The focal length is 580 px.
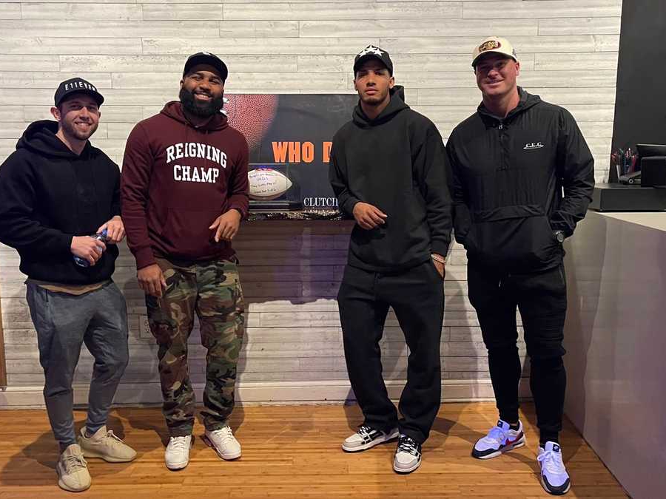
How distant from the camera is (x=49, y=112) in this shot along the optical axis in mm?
3018

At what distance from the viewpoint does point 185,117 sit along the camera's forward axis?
252 cm

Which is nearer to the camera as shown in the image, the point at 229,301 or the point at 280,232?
the point at 229,301

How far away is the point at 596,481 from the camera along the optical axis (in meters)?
2.48

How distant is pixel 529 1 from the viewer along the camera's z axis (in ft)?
9.93

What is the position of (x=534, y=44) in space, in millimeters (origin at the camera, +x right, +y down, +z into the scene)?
(1060, -1079, 3056)

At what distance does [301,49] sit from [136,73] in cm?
87

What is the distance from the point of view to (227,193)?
2649 millimetres

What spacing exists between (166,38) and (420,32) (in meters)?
1.33

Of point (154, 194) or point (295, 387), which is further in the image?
point (295, 387)

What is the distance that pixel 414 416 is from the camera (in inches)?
104

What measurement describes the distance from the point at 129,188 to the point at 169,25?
105 centimetres

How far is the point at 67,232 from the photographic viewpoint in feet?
7.70

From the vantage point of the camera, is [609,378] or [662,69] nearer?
[609,378]

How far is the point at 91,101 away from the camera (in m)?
2.35

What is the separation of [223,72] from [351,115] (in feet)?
2.38

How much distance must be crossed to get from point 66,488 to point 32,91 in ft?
6.49

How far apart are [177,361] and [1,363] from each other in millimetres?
1288

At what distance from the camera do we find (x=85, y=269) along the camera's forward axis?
2.34 metres

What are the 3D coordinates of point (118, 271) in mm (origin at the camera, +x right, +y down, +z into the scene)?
(-1172, 122, 3129)

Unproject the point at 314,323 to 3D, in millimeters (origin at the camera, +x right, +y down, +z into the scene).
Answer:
(-107, 416, 3241)
